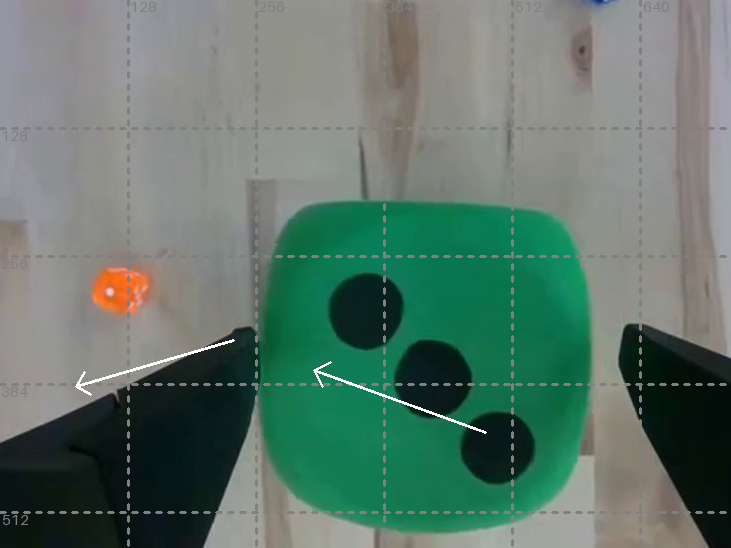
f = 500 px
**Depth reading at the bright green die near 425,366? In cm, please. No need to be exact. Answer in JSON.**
{"estimate_cm": 11}

